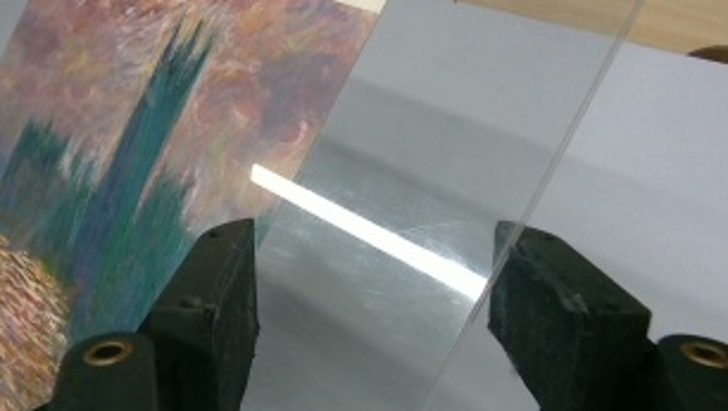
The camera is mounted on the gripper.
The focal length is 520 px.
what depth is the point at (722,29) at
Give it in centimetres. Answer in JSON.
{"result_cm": 30.0}
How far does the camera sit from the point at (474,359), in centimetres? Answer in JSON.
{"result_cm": 20.6}
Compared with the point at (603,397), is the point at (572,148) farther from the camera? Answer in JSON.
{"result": true}
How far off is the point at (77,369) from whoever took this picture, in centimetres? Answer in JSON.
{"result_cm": 6.1}
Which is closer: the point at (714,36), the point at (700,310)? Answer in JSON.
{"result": "point at (700,310)"}
